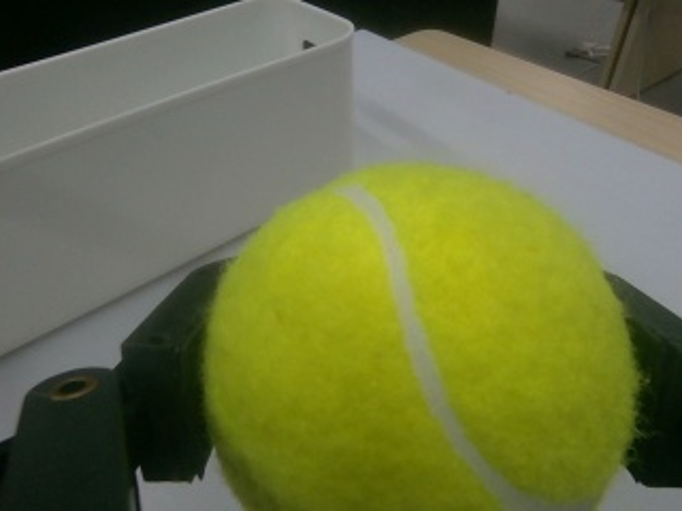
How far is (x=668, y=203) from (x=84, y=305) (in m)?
0.333

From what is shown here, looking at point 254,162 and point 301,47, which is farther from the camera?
point 301,47

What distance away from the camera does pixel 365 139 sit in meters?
0.343

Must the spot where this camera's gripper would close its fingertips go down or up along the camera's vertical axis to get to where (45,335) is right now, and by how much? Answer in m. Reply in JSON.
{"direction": "down", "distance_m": 0.034}

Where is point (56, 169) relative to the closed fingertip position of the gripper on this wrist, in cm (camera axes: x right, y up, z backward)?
(-12.8, 4.2, -7.9)

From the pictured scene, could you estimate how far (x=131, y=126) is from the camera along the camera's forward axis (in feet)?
0.653

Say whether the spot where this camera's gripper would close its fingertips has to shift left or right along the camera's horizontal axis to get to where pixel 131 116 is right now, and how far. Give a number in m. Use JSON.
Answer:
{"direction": "left", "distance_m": 0.100}

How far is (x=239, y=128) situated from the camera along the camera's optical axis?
22.9 centimetres

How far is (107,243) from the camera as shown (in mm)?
223

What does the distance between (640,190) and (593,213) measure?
42 millimetres

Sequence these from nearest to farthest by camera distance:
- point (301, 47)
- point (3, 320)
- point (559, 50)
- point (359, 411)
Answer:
1. point (359, 411)
2. point (3, 320)
3. point (301, 47)
4. point (559, 50)

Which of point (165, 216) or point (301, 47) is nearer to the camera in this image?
point (165, 216)

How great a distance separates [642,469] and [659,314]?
25 millimetres

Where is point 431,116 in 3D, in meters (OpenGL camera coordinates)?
(0.071, 0.109, -0.360)

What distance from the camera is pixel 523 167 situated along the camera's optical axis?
0.306 meters

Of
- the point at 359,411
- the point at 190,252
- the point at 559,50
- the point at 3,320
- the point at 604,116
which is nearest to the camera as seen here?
the point at 359,411

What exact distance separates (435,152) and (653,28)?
5.126ft

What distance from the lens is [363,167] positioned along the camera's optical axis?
0.320 metres

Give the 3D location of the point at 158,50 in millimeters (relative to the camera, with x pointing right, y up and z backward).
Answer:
(-106, 120, -272)

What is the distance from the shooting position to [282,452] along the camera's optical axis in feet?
0.170

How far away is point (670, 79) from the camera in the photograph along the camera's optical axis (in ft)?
5.535

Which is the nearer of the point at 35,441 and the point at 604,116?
the point at 35,441

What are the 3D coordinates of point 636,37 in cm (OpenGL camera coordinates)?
(91.2, 67.5, -139.0)

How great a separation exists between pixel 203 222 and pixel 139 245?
3.4cm

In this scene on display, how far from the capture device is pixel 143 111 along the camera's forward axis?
0.199m

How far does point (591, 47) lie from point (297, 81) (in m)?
2.151

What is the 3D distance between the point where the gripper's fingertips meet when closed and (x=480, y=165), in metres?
0.225
